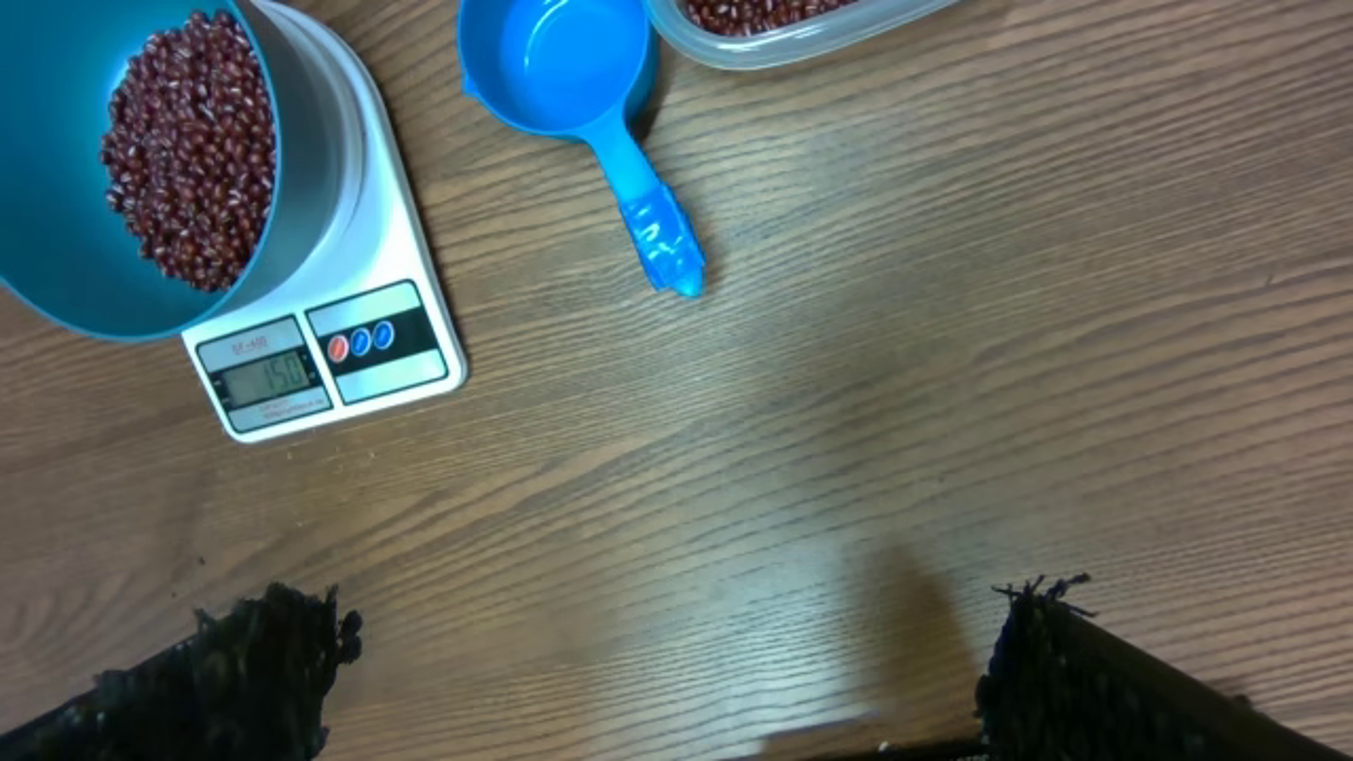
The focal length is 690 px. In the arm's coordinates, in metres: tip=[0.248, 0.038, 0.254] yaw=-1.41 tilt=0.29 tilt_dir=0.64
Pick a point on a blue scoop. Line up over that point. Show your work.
Blue scoop: at (557, 53)
Spot straight below the gripper: (745, 361)
Gap right in the image ≈ -0.096 m
Gap up in the image ≈ 0.152 m
Image right, in the arm's axes = (cos(yaw), sin(yaw)) = (cos(-1.41), sin(-1.41)) = (0.160, -0.987)
Image up, in the arm's axes = (-sin(yaw), cos(yaw)) = (0.987, 0.160)
Move = gap right · image right + gap up · image up = -0.096 · (0.160, -0.987) + 0.152 · (0.987, 0.160) = (0.135, 0.119) m
Target = tip + move = (0.248, 0.038) + (0.135, 0.119) = (0.383, 0.157) m
Distance to move = √(0.135² + 0.119²) = 0.180 m
Lined up already (within 0.02 m)? 0.180 ≥ 0.02, so no
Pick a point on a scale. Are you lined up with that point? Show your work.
Scale: at (330, 351)
Spot straight below the gripper: (745, 361)
Gap right in the image ≈ -0.222 m
Gap up in the image ≈ 0.002 m
Image right, in the arm's axes = (cos(yaw), sin(yaw)) = (cos(-1.41), sin(-1.41)) = (0.160, -0.987)
Image up, in the arm's axes = (-sin(yaw), cos(yaw)) = (0.987, 0.160)
Move = gap right · image right + gap up · image up = -0.222 · (0.160, -0.987) + 0.002 · (0.987, 0.160) = (-0.034, 0.219) m
Target = tip + move = (0.248, 0.038) + (-0.034, 0.219) = (0.214, 0.257) m
Distance to move = √((-0.034)² + 0.219²) = 0.222 m
Lined up (within 0.02 m)? 0.222 ≥ 0.02, so no
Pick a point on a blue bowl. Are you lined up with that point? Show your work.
Blue bowl: at (72, 267)
Spot straight below the gripper: (745, 361)
Gap right in the image ≈ -0.308 m
Gap up in the image ≈ 0.047 m
Image right, in the arm's axes = (cos(yaw), sin(yaw)) = (cos(-1.41), sin(-1.41)) = (0.160, -0.987)
Image up, in the arm's axes = (-sin(yaw), cos(yaw)) = (0.987, 0.160)
Move = gap right · image right + gap up · image up = -0.308 · (0.160, -0.987) + 0.047 · (0.987, 0.160) = (-0.003, 0.312) m
Target = tip + move = (0.248, 0.038) + (-0.003, 0.312) = (0.245, 0.350) m
Distance to move = √((-0.003)² + 0.312²) = 0.312 m
Lined up (within 0.02 m)? 0.312 ≥ 0.02, so no
